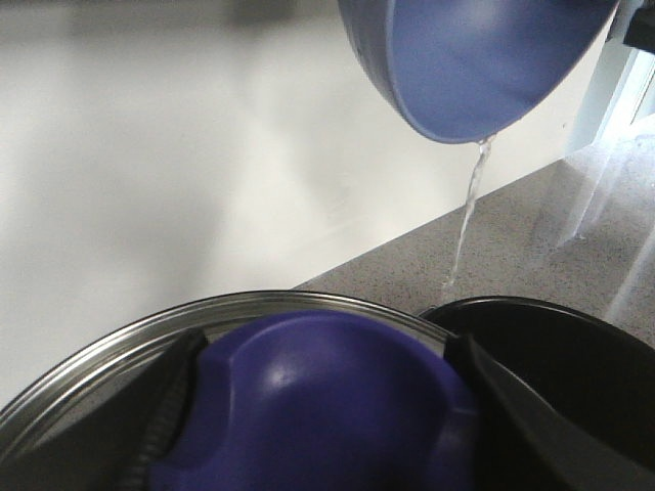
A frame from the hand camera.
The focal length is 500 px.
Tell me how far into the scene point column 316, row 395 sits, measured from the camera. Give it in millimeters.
101 millimeters
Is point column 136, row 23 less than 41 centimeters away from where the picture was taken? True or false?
true
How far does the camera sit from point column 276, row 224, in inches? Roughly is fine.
18 inches
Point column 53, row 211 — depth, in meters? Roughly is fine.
0.31 meters
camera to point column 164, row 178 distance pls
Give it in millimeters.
346 millimeters
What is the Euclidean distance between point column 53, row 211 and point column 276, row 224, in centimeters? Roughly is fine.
18 centimeters
